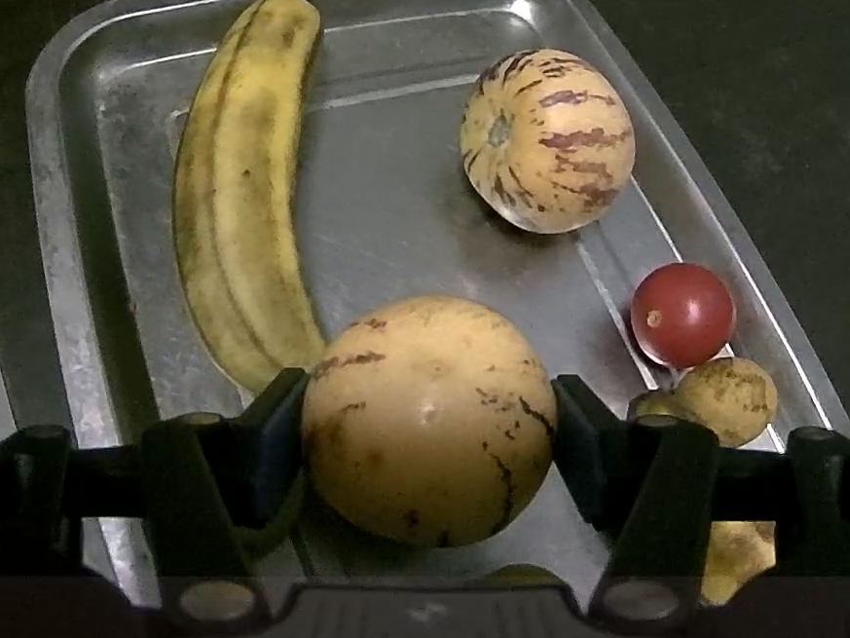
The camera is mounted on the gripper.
To move the striped melon seen at (545, 140) onto the spot of the long banana seen at (247, 193) by the shortest path, which way does it go in the image, right or left?
left
Using a camera frame where z increases straight out from the lens, is the z value of the pale round melon seen at (426, 420) smaller than that of the red tomato seen at (683, 312)?
yes
In this photo, which way should my eyes move to go from the striped melon seen at (545, 140) to the red tomato seen at (683, 312), right or left?
right
From the camera's viewpoint, should the red tomato seen at (683, 312) be moved right or left to close the sideways gap to the long banana seen at (247, 193)?
left
Suppose a sound pulse were emitted from the camera. Which would it hit later, the striped melon seen at (545, 140) or the pale round melon seen at (426, 420)?
the striped melon
